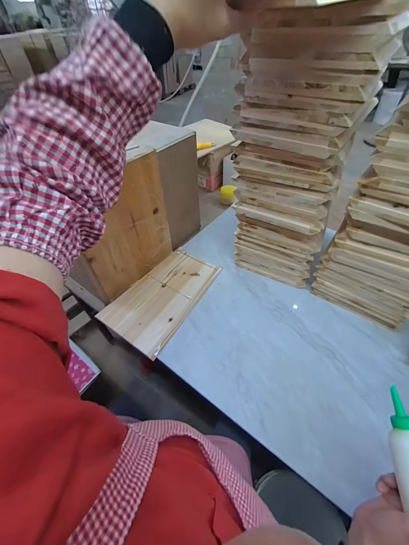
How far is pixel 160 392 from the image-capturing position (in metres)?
1.162

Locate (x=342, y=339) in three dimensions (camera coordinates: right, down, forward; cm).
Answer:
(37.2, 18.1, 63.5)

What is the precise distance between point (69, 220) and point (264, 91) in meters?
0.444

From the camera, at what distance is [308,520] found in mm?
626

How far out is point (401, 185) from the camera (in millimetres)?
420

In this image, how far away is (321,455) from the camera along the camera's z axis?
1.558 feet

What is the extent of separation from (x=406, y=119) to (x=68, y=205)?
50.6 centimetres

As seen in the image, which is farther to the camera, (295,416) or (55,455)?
(295,416)

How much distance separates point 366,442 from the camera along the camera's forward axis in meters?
0.478

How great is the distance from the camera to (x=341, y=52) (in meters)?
0.358

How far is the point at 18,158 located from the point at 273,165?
482mm

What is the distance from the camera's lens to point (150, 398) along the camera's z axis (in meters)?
1.140

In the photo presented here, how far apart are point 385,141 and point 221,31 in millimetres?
328

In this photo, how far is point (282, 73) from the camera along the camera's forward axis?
0.416 m

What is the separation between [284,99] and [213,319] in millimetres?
528

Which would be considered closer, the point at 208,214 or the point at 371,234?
the point at 371,234

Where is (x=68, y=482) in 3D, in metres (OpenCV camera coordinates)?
(-0.068, 0.105, 0.117)

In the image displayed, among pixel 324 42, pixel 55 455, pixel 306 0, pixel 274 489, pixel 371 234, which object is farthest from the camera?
pixel 274 489

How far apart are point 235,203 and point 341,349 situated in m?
0.478

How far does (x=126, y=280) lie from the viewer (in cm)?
76.1

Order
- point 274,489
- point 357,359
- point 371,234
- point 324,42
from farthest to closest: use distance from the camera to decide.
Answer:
point 274,489
point 357,359
point 371,234
point 324,42

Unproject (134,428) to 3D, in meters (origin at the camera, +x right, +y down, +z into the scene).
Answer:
(-0.072, 0.162, 0.244)

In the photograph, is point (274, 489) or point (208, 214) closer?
point (274, 489)
